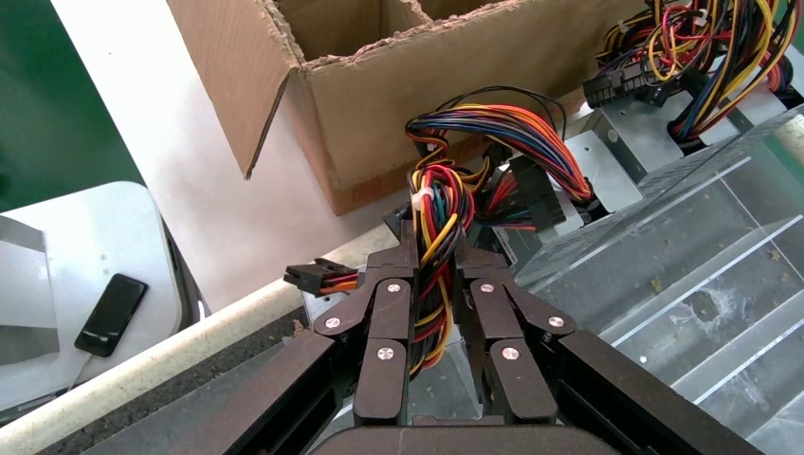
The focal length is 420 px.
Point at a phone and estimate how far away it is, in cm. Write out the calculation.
Pixel: (113, 312)
Endpoints: (94, 306), (127, 325)
Size in pixels = sqrt((127 - 94)**2 + (325 - 306)**2) = 38 px
Real size ~ 8.5 cm
Distance = focal length * real size / size in pixels = 420 * 8.5 / 38 = 93.9 cm
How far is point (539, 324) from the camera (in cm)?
10.1
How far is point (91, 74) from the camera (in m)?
0.570
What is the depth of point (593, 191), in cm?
29.3
